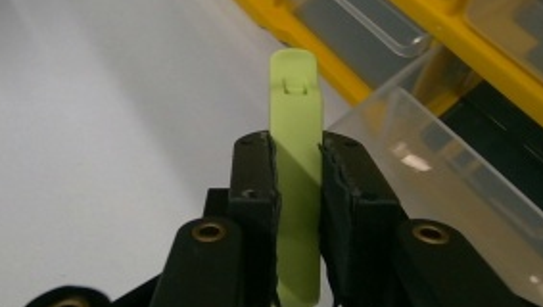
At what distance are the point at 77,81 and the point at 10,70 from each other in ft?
0.203

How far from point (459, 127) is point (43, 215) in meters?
0.268

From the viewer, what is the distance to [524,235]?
16.8cm

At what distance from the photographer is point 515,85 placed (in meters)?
0.152

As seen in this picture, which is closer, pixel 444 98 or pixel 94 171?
pixel 444 98

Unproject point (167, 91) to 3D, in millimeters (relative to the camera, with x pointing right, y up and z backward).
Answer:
(-75, 45, -298)

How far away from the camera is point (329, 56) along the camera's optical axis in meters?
0.270

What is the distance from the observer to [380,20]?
0.617ft

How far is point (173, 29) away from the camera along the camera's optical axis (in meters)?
0.320

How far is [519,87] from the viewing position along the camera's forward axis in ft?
0.496

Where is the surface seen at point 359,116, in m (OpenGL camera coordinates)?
(0.036, 0.016, -0.175)

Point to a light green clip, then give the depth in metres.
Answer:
[296,190], 0.091 metres

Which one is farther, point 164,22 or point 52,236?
point 164,22

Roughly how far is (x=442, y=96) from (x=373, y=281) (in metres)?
0.198

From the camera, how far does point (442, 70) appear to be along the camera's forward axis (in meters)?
0.202

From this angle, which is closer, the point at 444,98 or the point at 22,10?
the point at 444,98

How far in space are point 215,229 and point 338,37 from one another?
0.209m

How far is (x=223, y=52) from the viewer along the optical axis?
0.307 metres
